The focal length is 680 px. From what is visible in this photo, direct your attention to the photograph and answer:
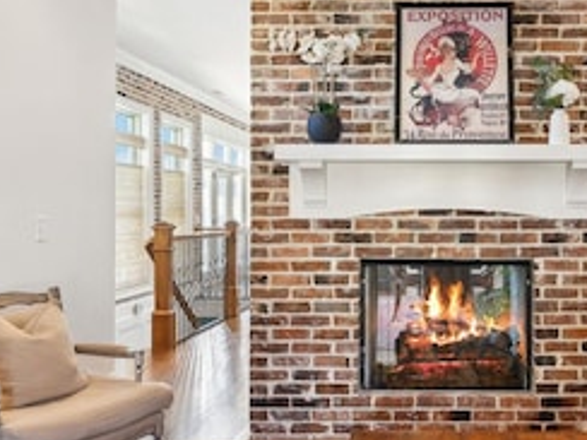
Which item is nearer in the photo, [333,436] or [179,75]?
[333,436]

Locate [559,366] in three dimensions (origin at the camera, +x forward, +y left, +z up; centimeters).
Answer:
(328, -136, -75)

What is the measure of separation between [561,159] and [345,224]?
3.70 feet

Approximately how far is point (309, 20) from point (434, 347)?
1792 mm

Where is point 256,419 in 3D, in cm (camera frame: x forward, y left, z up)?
(361, 16, -102)

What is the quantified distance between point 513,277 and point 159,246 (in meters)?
3.79

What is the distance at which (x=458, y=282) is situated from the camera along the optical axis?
3418mm

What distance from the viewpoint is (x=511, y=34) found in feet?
10.8

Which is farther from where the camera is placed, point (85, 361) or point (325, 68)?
point (85, 361)

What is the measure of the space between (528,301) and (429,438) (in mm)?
1411

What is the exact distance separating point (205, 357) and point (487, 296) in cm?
304

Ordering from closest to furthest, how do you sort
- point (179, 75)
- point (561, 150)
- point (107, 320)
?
point (561, 150)
point (107, 320)
point (179, 75)

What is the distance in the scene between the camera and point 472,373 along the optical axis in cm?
341

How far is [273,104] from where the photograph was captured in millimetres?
3585

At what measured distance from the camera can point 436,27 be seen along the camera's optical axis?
3.37 m

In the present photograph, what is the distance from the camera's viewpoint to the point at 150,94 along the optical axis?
8.01 m

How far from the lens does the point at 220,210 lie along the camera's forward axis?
35.1 feet

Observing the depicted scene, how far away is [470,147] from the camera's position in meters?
3.16

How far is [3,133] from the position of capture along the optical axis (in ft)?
10.9

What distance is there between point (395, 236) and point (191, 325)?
4414 millimetres

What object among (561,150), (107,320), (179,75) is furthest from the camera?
(179,75)

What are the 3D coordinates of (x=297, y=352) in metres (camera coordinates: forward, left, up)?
(3.56, -0.05, -0.68)

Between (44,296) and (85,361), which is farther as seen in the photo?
(85,361)
